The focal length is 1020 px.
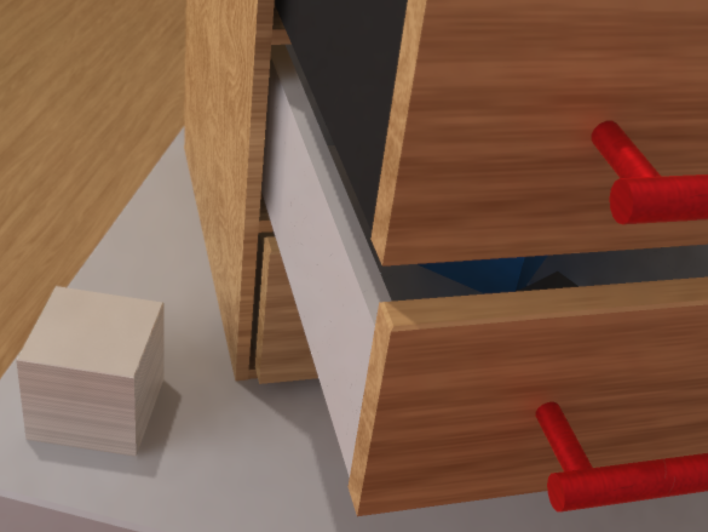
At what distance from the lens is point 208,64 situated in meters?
0.52

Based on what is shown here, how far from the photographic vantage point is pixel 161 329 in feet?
1.53

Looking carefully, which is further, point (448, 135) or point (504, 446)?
point (504, 446)

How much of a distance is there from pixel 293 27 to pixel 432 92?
0.465 feet

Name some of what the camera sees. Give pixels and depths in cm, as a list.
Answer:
- block (92,371): 42.3 cm

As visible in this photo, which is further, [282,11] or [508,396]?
[282,11]

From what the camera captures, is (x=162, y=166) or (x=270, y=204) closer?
(x=270, y=204)

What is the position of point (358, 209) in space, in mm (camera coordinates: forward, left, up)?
(450, -2, 25)

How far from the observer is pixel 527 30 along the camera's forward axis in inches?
9.45

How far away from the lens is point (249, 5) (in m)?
0.39

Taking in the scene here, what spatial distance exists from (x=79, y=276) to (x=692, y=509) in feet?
1.08

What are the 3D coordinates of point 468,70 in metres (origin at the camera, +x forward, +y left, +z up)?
(0.243, -0.027, 0.047)

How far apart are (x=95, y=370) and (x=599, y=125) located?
248 mm

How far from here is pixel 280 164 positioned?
1.354 ft

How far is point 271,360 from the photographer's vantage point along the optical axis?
0.48 meters

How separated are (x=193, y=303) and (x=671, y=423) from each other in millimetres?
282

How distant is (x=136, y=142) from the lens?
1834 millimetres

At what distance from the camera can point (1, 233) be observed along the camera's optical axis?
1.59 m
